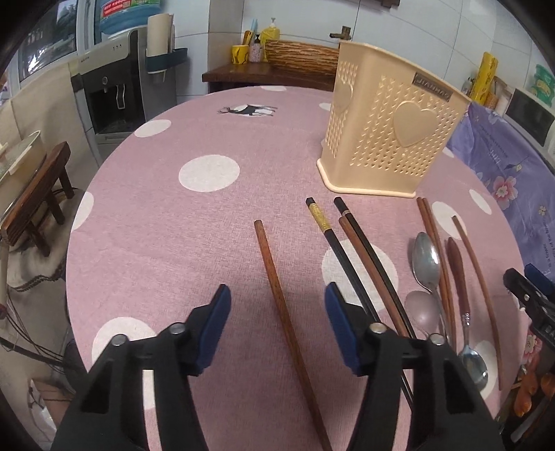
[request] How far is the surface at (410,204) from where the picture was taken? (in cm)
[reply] 23.1 centimetres
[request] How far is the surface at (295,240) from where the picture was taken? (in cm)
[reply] 17.9 centimetres
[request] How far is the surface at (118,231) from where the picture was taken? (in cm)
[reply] 16.3 centimetres
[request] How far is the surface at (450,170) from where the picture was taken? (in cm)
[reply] 32.9 centimetres
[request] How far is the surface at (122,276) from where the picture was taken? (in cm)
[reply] 13.8 centimetres
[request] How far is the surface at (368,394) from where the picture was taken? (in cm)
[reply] 4.3 centimetres
